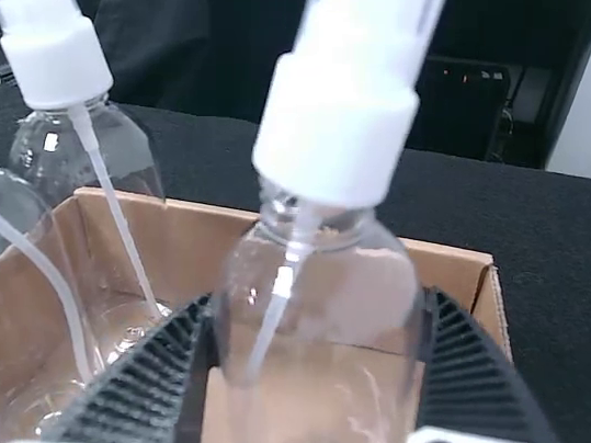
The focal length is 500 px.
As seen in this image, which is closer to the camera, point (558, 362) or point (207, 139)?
point (558, 362)

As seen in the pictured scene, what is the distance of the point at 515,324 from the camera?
0.664 ft

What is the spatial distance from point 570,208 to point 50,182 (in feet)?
0.788

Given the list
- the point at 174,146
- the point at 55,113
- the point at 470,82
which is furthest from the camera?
the point at 470,82

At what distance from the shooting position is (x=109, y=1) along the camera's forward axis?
1.369 feet

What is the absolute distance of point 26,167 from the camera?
128mm

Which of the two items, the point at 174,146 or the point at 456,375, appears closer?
the point at 456,375

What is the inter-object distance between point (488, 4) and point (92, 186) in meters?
1.591

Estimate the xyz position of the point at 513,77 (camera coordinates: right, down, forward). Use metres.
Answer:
(0.679, -0.450, 1.583)

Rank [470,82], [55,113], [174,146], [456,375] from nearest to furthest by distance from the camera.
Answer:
1. [456,375]
2. [55,113]
3. [174,146]
4. [470,82]

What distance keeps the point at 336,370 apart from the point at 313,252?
0.027 metres

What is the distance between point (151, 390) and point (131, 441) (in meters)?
0.012

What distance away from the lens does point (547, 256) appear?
23.2 cm

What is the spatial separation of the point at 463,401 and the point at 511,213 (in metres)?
0.188

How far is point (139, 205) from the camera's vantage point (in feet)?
0.481

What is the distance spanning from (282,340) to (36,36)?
8.8cm

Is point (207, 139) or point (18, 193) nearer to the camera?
point (18, 193)

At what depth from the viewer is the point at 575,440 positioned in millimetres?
167

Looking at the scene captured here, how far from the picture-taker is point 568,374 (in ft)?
0.608

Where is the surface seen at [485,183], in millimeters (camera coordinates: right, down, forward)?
(102, -20, 273)

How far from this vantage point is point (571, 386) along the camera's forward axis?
18.2cm

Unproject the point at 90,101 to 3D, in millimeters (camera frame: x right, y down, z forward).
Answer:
(-52, -30, 124)

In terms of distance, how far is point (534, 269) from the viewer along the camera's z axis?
226mm
